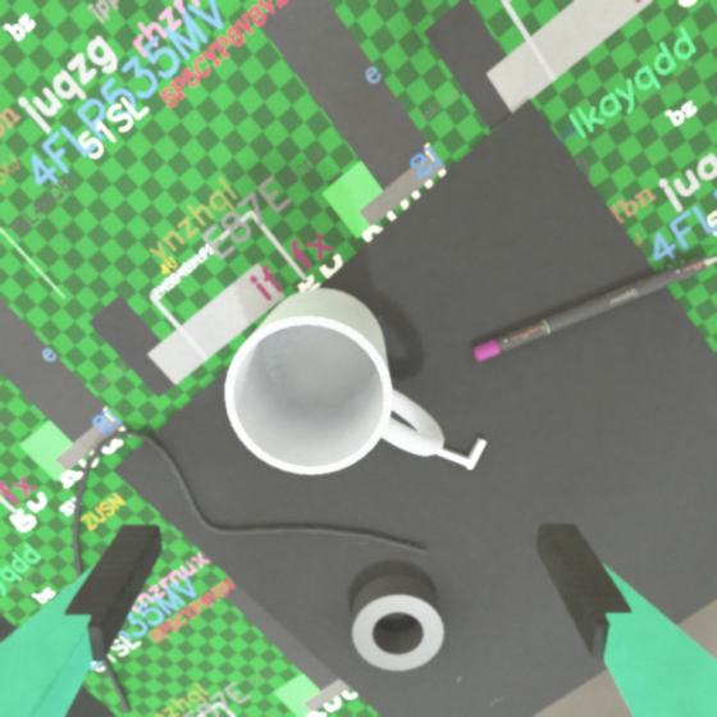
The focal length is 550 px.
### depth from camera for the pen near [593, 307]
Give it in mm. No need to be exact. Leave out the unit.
294

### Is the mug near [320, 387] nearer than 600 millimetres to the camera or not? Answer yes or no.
Yes

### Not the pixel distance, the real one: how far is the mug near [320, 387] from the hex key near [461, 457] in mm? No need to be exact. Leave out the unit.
93

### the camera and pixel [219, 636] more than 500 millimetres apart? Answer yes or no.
No

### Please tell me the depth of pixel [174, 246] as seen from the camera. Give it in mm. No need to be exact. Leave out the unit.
297

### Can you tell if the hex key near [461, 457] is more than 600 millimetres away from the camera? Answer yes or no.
No

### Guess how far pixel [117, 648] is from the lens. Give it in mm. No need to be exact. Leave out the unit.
368

